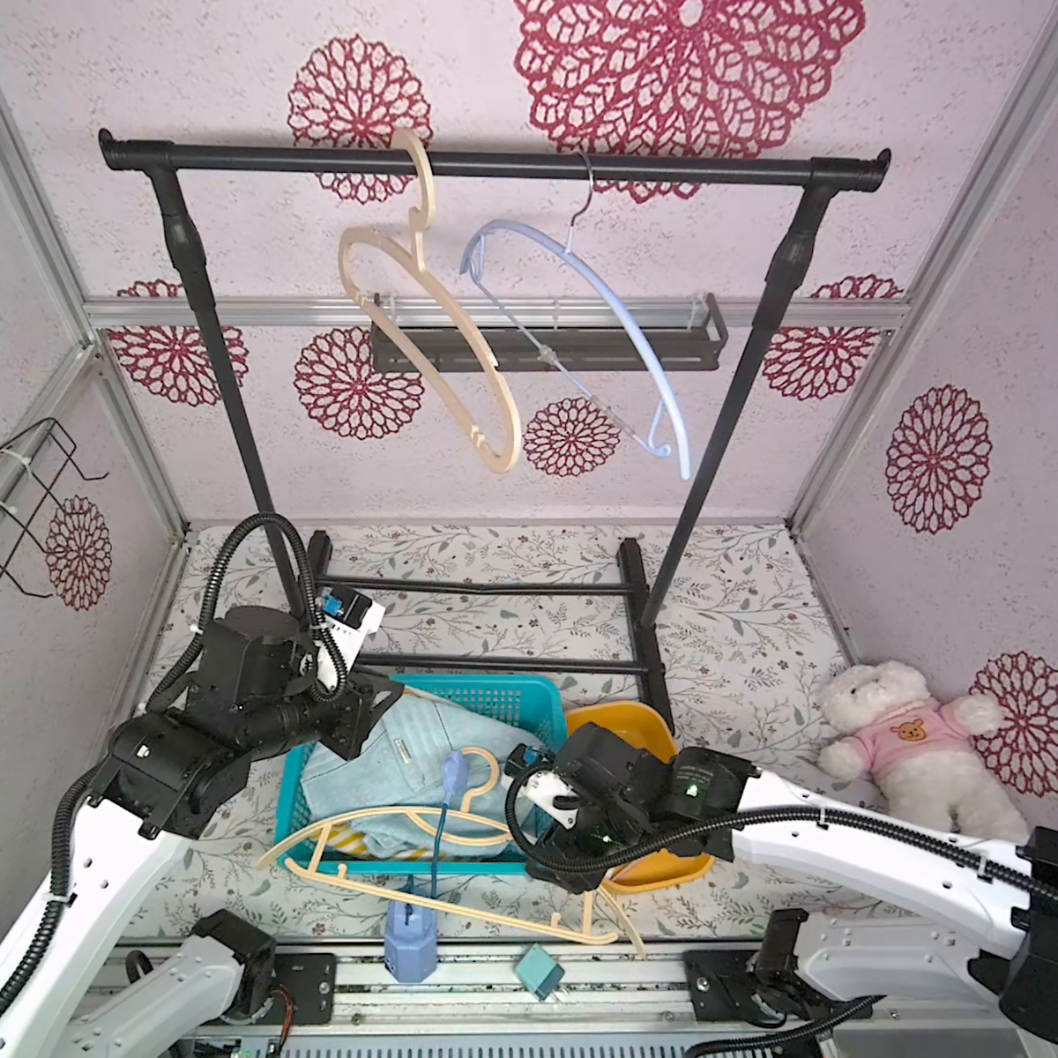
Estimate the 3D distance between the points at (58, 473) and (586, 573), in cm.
81.9
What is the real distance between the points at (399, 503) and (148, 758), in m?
0.857
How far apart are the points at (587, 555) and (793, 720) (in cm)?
42.7
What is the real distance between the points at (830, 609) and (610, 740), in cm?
79.6
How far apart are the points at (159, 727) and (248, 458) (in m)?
0.437
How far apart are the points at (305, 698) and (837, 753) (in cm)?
73.6
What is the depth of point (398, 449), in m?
1.156
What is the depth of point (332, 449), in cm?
115.7
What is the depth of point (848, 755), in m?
0.892
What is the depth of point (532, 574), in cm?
116.3
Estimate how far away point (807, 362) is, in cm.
103.8
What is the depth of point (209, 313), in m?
0.675
